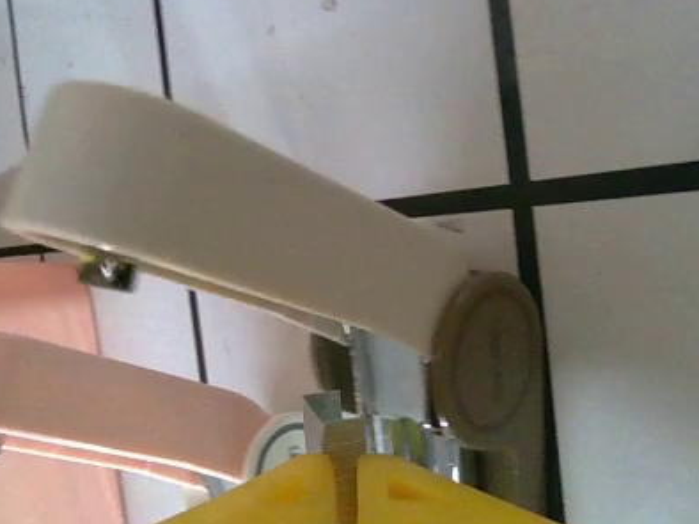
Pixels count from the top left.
Query: is the camera less than 0.038m away from the spot at pixel (105, 95)
Result: no
Query: Say which is more distant from the camera: the spot at pixel (66, 15) or the spot at pixel (540, 54).
Result: the spot at pixel (66, 15)
Query: In this photo, does the spot at pixel (609, 71) lie less than 0.05m from the point the shot was taken from?
Result: no
Query: What's the spatial distance between the spot at pixel (609, 71) and the spot at pixel (540, 54)?
Result: 0.011m
Query: Who's closer to the camera, the spot at pixel (188, 22) or the spot at pixel (563, 402)?
Result: the spot at pixel (563, 402)
Query: How far does the camera sit from the spot at pixel (444, 306)?
Result: 0.095m
Query: how far is the spot at pixel (66, 15) from the spot at pixel (563, 402) in real life
Result: 0.189m
